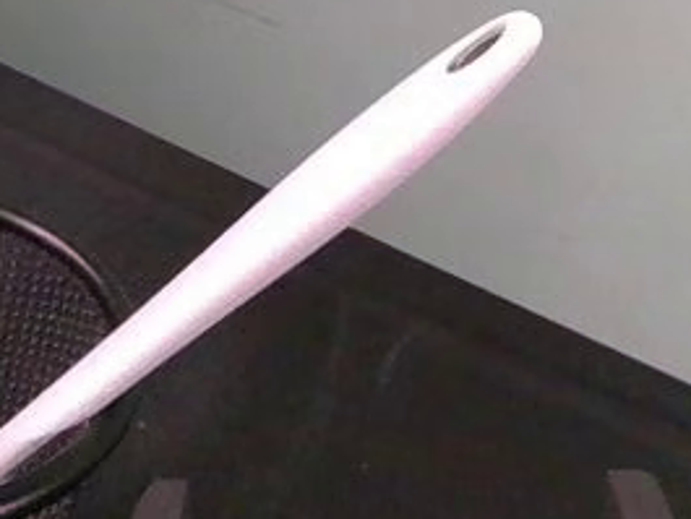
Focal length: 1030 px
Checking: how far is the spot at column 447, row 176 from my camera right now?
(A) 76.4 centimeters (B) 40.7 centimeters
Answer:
A
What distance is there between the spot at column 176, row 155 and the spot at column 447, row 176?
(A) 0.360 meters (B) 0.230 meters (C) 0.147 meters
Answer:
A
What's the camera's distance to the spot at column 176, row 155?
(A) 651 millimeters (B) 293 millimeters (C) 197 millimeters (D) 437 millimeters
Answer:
D
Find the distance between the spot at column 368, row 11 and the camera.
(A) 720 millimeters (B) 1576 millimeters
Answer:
A
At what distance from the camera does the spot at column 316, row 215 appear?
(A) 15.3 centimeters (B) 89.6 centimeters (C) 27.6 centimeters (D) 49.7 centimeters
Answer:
A
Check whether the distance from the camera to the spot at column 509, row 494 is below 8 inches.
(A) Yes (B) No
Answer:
B
